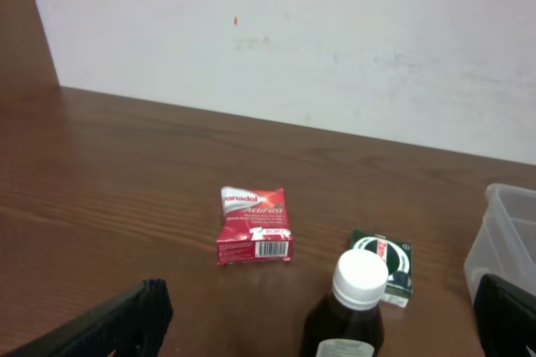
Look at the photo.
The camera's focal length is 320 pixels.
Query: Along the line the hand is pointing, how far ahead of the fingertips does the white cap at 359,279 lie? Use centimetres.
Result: 6.3 centimetres
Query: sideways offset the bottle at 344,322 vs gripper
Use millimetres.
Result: 18 millimetres to the right
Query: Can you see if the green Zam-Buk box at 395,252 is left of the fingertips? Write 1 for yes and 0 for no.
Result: 0
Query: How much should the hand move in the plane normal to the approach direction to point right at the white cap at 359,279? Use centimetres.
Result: 2.5 centimetres to the right, 5.4 centimetres down
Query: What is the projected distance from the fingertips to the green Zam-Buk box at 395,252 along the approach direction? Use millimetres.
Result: 182 millimetres
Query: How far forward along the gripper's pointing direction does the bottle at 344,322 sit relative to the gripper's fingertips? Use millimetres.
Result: 59 millimetres
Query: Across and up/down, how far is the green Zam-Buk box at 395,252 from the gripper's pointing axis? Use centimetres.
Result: 7.9 centimetres to the right, 13.2 centimetres down
